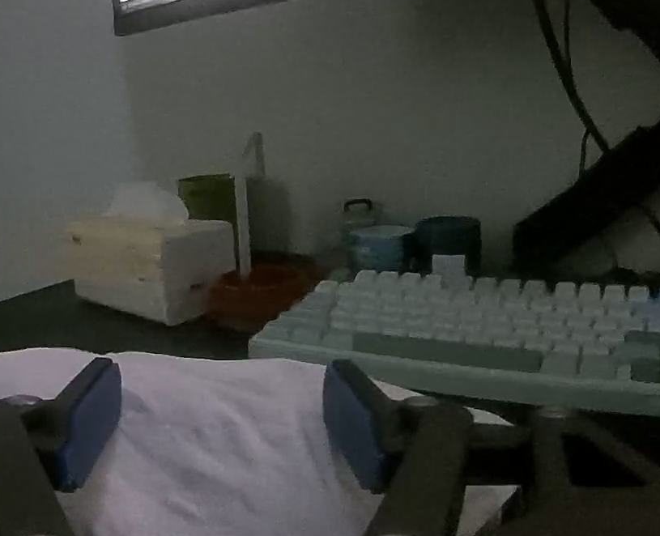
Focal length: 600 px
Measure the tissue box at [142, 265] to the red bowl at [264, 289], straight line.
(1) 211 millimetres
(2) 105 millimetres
2

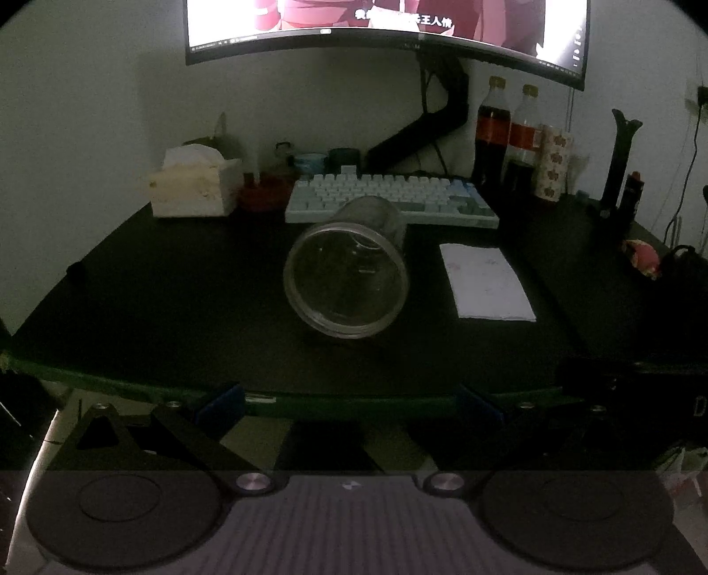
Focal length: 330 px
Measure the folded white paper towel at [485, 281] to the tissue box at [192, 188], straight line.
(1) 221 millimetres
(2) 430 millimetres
2

